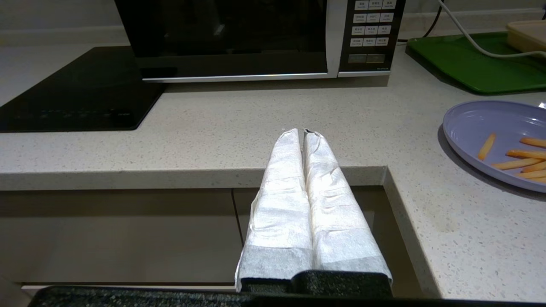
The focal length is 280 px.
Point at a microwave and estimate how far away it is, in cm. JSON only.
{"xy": [203, 41], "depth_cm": 49.7}
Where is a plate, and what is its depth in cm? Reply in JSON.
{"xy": [476, 118], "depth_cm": 42.8}
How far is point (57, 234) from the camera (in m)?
0.506
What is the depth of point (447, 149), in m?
0.387
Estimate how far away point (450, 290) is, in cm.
24.1
